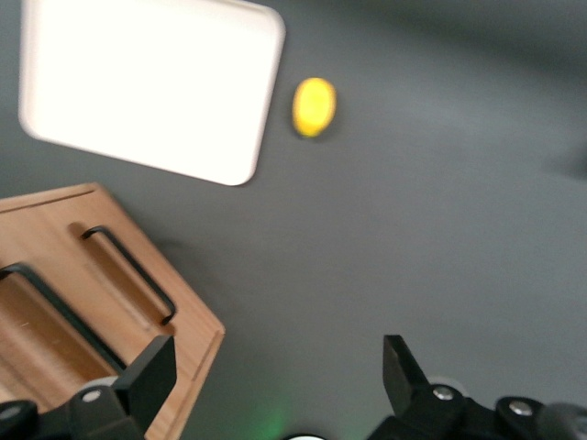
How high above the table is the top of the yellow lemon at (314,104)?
0.044 m
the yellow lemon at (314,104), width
0.062 m
